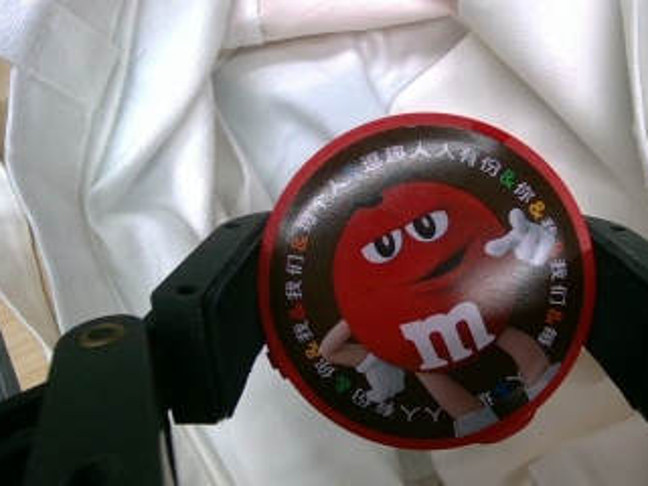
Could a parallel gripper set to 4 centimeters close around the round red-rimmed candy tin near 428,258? No
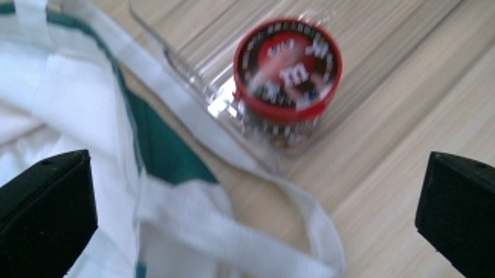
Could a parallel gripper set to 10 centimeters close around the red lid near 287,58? Yes
